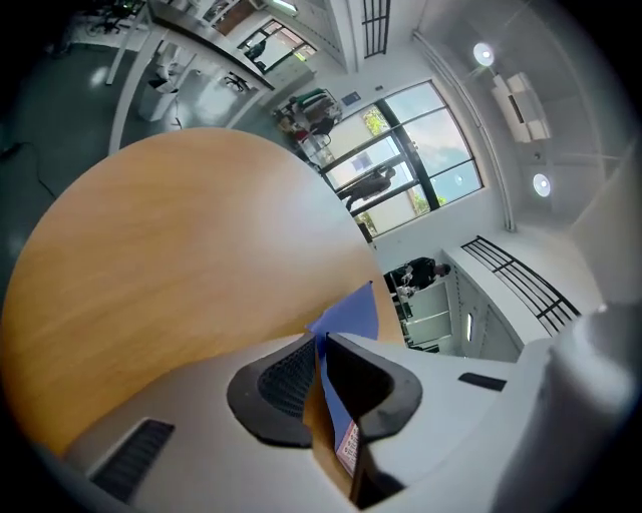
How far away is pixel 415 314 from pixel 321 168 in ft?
19.360

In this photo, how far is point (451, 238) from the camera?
138.59 inches

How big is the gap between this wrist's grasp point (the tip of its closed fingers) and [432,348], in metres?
7.603

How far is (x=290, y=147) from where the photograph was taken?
2932 millimetres

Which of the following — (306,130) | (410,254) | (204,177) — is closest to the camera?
(204,177)

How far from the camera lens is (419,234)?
149.11 inches

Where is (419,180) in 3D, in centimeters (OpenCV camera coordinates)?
(273.3, -214.1, 340.3)

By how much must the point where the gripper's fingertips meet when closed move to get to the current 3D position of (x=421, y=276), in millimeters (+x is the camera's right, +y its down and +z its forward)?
(1689, 224, 2111)

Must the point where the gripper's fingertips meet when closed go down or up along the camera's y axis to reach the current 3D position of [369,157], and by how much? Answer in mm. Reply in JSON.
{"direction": "up", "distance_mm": 2822}

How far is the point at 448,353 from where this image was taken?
15.692ft

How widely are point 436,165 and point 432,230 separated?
181.1cm

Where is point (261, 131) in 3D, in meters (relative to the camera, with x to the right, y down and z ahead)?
(-1.010, -2.239, 2.088)

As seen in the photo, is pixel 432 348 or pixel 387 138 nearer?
pixel 387 138

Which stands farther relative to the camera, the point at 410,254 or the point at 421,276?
the point at 410,254

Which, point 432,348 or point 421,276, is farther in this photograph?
point 432,348

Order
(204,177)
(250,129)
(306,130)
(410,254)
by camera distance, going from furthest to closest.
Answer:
(410,254) → (306,130) → (250,129) → (204,177)

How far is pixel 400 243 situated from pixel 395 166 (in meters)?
2.162

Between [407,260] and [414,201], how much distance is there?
1.707 metres

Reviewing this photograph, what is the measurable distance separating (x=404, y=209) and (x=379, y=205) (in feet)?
2.407

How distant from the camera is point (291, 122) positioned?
117.51 inches

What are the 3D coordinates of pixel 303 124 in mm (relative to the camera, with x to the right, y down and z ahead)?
(-392, -3378, 3040)

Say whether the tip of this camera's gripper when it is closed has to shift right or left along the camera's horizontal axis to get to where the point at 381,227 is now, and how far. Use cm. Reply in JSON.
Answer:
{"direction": "right", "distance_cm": 184.6}

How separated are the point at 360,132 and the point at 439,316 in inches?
262.61

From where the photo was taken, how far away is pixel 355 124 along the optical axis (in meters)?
3.241

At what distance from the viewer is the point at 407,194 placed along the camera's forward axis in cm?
367.5

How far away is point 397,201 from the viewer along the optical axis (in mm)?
3832

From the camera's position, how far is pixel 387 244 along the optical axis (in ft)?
13.670
